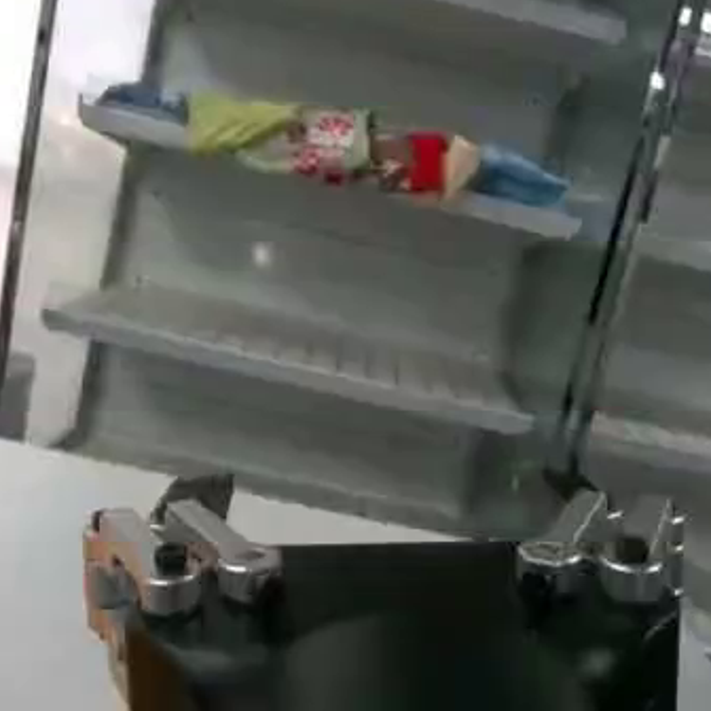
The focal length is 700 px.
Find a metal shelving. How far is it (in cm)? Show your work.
Location: (168, 322)
Opposite edges: (72, 301), (515, 403)
Span in pixels = sqrt((515 - 72)^2 + (403 - 301)^2) = 455 px
True span ≈ 87.0 cm
Distance from the camera = focal length * true span / span in pixels = 700 * 87.0 / 455 = 133.8 cm
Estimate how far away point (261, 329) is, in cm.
144.2
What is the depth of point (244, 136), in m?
1.17
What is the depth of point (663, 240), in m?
1.15
